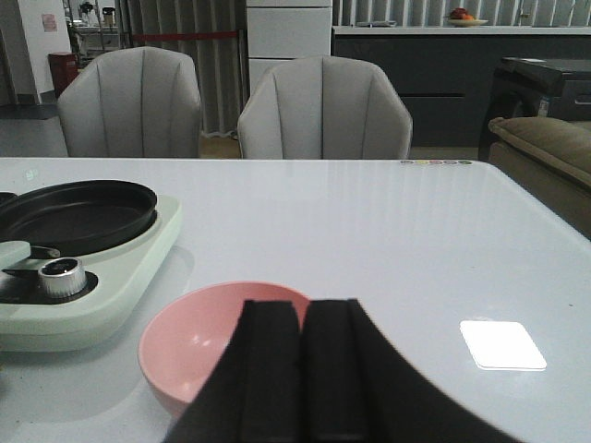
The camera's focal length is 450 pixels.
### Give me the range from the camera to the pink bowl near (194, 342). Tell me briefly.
The pink bowl near (194, 342) lies at roughly 358mm from the camera.

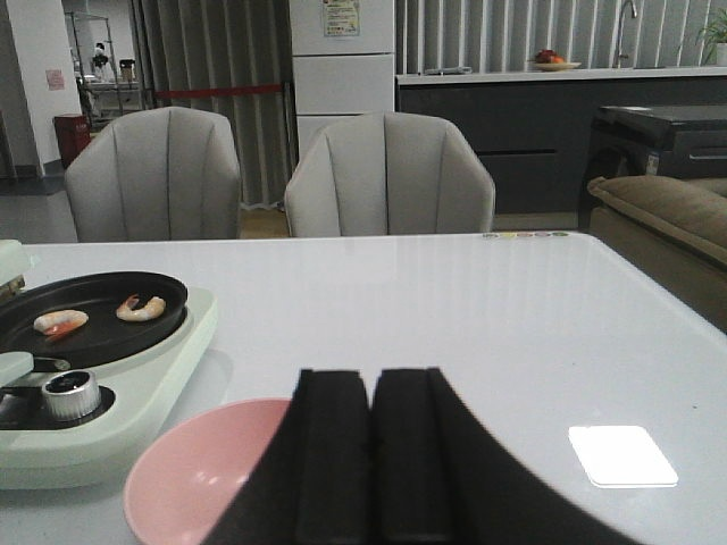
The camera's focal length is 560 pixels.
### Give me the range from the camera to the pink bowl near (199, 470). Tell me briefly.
The pink bowl near (199, 470) lies at roughly 336mm from the camera.

